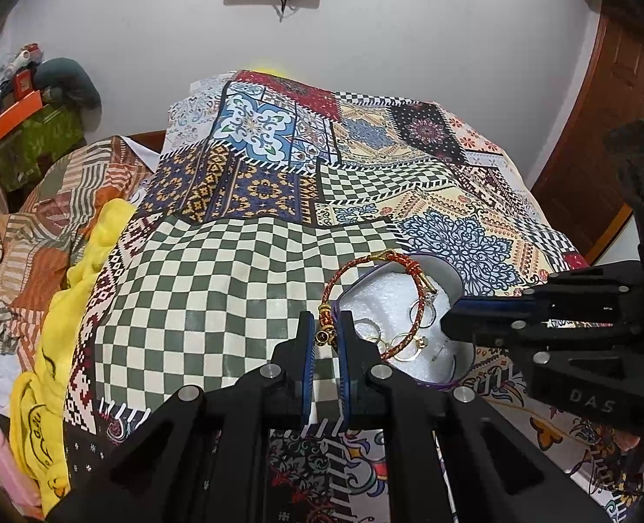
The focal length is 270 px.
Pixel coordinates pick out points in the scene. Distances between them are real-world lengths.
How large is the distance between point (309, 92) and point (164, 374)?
625 millimetres

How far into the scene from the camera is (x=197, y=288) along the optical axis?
17.6cm

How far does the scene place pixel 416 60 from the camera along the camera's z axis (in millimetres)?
991

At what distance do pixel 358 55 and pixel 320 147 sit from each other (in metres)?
0.970

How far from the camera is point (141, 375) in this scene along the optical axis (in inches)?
5.41

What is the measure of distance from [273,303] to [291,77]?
122.3 cm

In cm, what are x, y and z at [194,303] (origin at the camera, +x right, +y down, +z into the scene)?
(-8.8, 2.9, 16.9)

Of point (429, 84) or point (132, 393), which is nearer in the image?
point (132, 393)

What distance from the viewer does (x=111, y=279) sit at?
0.203 metres

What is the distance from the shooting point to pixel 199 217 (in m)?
0.259

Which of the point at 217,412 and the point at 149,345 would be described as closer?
the point at 217,412

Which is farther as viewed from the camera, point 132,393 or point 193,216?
point 193,216

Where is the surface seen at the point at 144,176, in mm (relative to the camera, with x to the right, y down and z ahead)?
(-493, -231, 593)

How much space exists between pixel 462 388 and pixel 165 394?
0.552 feet

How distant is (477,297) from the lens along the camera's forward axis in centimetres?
13.5

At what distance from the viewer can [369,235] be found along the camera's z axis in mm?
255

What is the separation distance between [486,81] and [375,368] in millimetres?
1721

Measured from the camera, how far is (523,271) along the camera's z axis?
208mm

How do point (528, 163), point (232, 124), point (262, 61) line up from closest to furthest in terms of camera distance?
point (232, 124), point (262, 61), point (528, 163)

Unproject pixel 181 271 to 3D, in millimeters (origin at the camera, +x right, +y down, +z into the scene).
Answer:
(-108, 8, 185)

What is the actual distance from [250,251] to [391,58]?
1.301m

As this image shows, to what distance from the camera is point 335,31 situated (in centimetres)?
86.1

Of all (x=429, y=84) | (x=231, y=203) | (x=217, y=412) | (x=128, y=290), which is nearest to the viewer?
(x=217, y=412)
